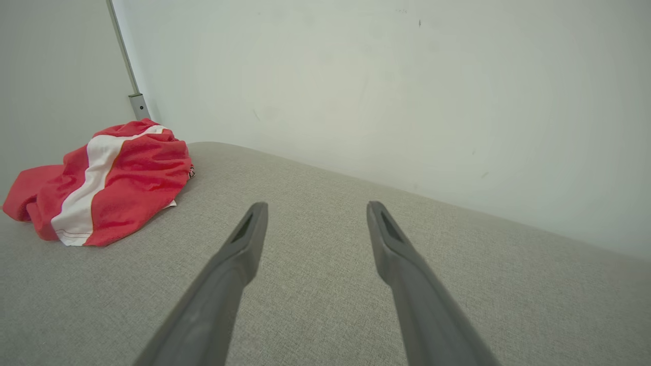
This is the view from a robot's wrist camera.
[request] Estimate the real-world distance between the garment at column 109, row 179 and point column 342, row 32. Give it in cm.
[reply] 44.9 centimeters
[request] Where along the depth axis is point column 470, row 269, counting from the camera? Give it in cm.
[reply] 25.2 centimeters
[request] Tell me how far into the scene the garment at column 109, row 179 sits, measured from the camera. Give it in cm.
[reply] 29.8 centimeters
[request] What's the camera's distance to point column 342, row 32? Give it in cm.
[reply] 47.9 centimeters
